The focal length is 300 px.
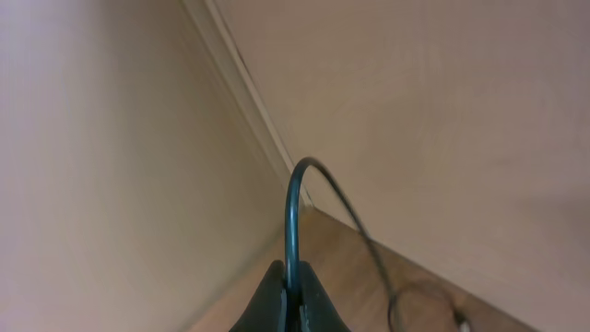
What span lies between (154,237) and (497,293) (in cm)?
56.9

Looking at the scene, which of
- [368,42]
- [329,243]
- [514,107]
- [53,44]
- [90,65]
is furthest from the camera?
[329,243]

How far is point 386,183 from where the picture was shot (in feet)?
1.52

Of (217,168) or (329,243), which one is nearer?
(217,168)

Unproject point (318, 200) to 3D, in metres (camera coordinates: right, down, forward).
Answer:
(0.063, 0.085, 0.714)

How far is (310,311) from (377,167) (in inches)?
16.25

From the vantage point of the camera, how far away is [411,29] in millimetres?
278

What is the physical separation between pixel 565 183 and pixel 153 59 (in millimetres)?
530

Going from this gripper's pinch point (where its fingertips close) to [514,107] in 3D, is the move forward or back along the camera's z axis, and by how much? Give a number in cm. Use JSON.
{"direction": "forward", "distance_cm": 15.7}

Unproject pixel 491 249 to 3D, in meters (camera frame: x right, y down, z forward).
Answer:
(0.258, 0.109, 0.384)

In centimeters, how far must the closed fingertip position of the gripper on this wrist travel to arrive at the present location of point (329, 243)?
59.3

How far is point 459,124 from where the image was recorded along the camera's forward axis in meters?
0.30

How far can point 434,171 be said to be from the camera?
0.37 m

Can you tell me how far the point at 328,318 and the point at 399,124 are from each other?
338mm

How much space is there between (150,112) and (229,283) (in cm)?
41.8

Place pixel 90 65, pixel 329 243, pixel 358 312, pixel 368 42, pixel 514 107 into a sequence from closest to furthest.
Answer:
pixel 514 107, pixel 368 42, pixel 90 65, pixel 358 312, pixel 329 243

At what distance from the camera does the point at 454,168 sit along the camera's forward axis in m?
0.34

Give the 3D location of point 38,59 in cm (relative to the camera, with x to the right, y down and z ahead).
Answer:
(-32.4, -13.5, 37.8)

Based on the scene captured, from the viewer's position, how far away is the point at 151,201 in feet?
1.71

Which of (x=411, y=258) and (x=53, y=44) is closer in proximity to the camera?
(x=53, y=44)

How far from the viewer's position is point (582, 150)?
0.772 ft

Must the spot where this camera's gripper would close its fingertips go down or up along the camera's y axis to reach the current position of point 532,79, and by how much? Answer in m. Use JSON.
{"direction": "up", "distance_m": 0.101}

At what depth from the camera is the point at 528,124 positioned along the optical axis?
253 mm

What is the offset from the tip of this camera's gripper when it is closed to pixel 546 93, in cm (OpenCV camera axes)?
(19.7, -9.0, 13.5)

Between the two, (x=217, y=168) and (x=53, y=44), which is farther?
(x=217, y=168)

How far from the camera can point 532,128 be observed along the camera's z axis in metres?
0.25

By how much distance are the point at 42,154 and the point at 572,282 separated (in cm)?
66.9
